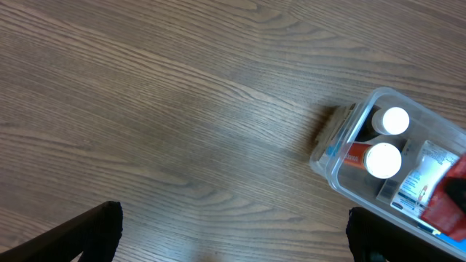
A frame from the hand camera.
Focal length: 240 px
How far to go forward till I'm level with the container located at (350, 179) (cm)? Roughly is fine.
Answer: It's 23 cm.
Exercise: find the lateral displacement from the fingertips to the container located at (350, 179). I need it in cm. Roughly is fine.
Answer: That's 18 cm to the right.
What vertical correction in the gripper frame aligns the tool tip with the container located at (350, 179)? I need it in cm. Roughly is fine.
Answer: Shift 16 cm down.
